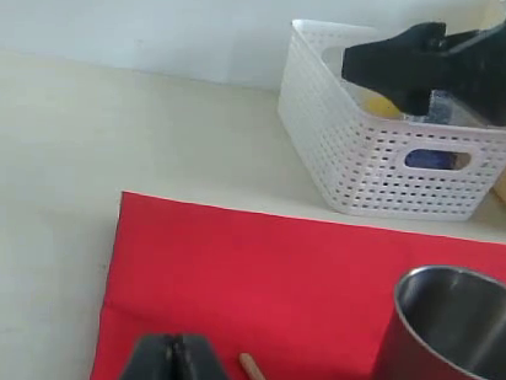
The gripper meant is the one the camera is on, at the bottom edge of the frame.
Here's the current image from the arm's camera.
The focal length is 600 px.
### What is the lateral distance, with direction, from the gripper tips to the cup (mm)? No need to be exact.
Right 155 mm.

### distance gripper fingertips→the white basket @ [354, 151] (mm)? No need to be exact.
~375 mm.

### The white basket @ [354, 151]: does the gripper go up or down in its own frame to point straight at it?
Down.

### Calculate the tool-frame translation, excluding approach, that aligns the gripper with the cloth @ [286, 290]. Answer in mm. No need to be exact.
Right 73 mm; down 109 mm.

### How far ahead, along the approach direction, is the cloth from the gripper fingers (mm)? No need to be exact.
~247 mm.

